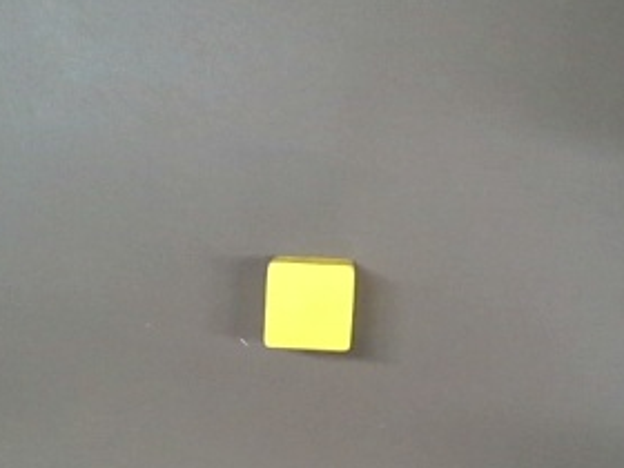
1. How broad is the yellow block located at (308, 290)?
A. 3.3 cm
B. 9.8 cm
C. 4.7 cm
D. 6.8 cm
C
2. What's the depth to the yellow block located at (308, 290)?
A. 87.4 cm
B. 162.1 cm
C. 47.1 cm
C
